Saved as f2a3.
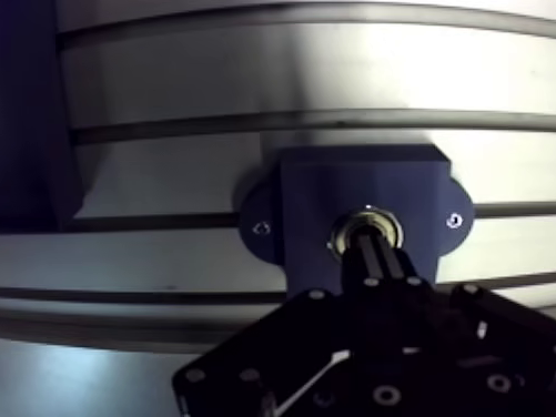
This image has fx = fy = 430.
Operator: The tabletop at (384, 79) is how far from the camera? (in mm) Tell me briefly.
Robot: The tabletop at (384, 79) sits 183mm from the camera.
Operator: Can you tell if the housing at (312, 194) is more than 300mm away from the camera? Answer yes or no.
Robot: No.
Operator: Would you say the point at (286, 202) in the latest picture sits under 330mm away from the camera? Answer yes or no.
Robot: Yes.
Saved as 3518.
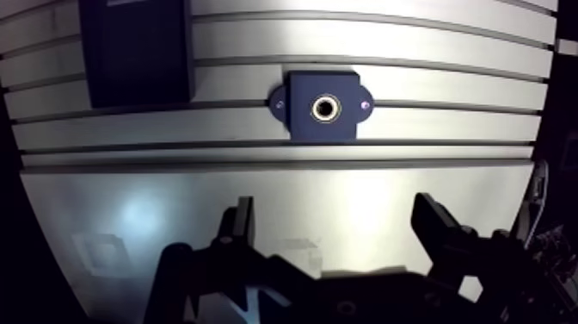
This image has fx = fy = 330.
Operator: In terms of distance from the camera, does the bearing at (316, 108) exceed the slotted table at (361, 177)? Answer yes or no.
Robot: No.
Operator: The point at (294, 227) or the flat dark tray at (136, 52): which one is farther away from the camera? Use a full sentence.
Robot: Given the point at (294, 227) and the flat dark tray at (136, 52), the farther one from the lens is the point at (294, 227).
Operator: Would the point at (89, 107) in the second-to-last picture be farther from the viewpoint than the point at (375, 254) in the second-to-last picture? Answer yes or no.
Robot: Yes.
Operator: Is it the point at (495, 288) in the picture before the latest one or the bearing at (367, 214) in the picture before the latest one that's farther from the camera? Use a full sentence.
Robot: Comparing the bearing at (367, 214) in the picture before the latest one and the point at (495, 288) in the picture before the latest one, the more distant object is the point at (495, 288) in the picture before the latest one.
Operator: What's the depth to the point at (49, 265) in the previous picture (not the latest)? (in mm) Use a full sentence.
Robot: The distance from the camera to the point at (49, 265) in the previous picture (not the latest) comes out to 235mm.
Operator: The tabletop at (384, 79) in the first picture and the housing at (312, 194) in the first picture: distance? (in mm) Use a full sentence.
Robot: As the crow flies, the tabletop at (384, 79) in the first picture to the housing at (312, 194) in the first picture is 62mm.
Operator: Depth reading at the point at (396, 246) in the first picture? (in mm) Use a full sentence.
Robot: The distance from the camera to the point at (396, 246) in the first picture comes out to 181mm.
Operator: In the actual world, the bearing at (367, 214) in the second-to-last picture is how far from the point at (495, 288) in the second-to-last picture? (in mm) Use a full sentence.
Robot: The segment joining the bearing at (367, 214) in the second-to-last picture and the point at (495, 288) in the second-to-last picture has a length of 117mm.
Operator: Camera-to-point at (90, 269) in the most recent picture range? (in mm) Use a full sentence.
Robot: The distance from the camera to the point at (90, 269) in the most recent picture comes out to 482mm.
